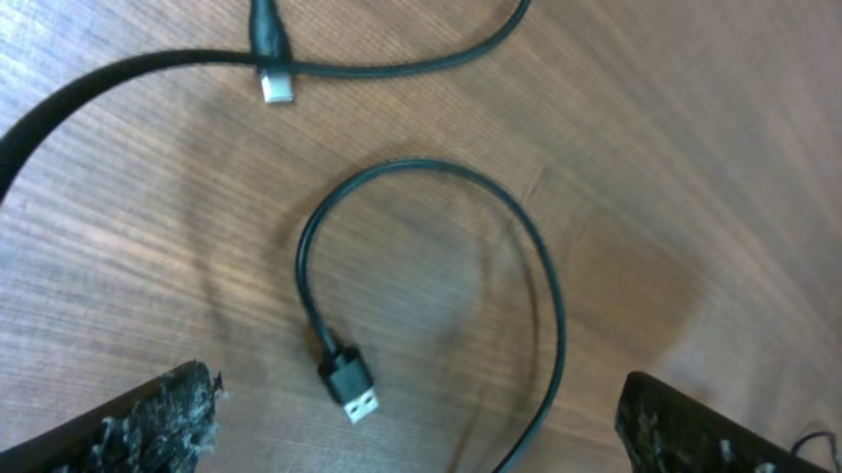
Find the true width of the plug located at [344, 369]. -> Roughly 15 millimetres.
What depth does the camera see the plug located at [344, 369] at? -> Roughly 141 millimetres.
